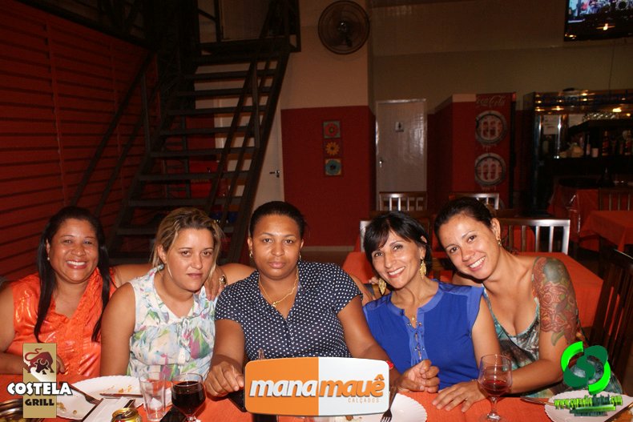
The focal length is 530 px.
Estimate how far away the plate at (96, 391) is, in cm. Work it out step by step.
Endpoints: (56, 403), (142, 399)
Physical span ≈ 22.3 cm
Span in the image = √((142 - 56)² + (403 - 399)²) = 86 px
Depth = focal length · physical span / span in the image = 530 · 22.3 / 86 = 137.4 cm
